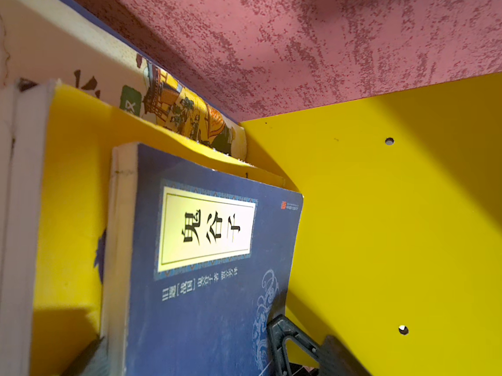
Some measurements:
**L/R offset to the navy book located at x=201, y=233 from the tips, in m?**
left 0.004 metres

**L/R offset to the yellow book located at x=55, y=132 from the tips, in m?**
left 0.045 metres

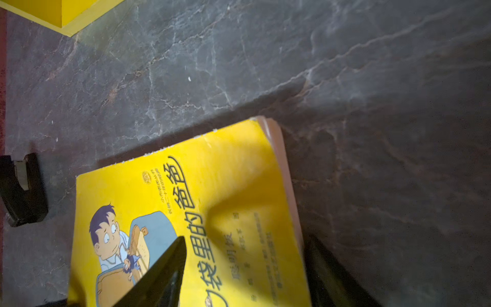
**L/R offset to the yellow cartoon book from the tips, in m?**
left 0.019 metres

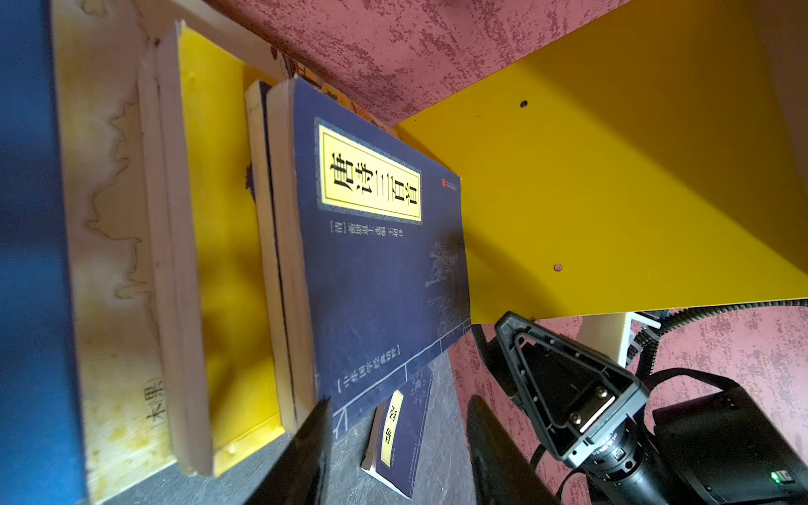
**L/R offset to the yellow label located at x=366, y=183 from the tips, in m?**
left 0.016 metres

